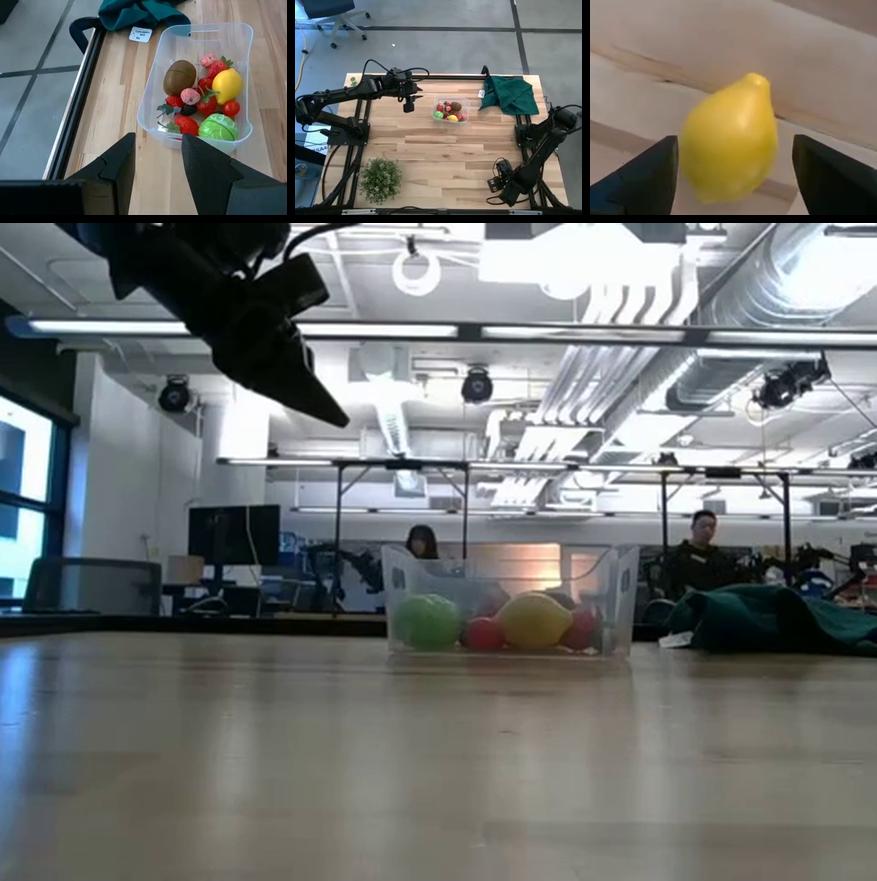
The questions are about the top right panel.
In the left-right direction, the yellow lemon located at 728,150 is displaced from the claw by 0.2 cm left.
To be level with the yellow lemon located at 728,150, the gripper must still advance 0.7 cm.
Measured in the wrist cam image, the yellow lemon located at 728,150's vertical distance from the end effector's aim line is 0.5 cm down.
